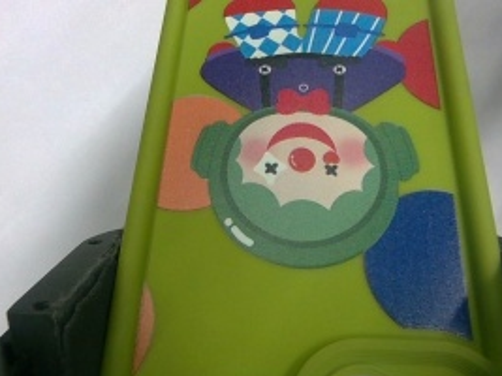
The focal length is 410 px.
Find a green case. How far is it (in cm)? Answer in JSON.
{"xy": [311, 328], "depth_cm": 7.0}
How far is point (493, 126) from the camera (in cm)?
19.3
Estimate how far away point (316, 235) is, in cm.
7.5
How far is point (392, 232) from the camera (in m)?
0.07
